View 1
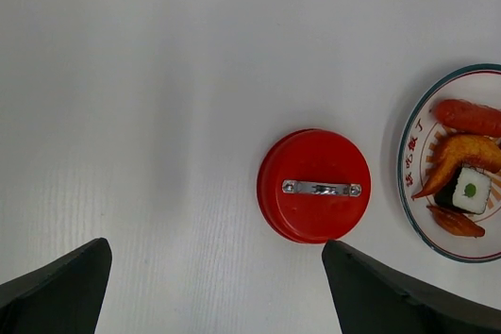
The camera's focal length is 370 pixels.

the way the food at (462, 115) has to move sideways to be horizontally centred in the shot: left.
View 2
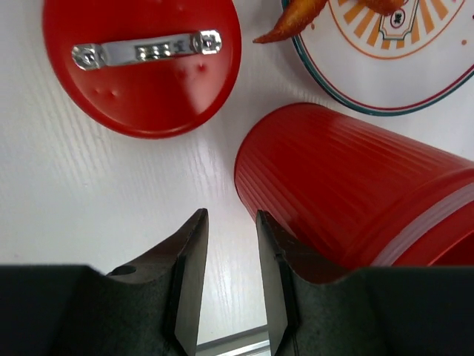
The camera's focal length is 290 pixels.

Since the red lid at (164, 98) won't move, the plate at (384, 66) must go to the left in the image to meet it.
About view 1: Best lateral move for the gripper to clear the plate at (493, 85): left.
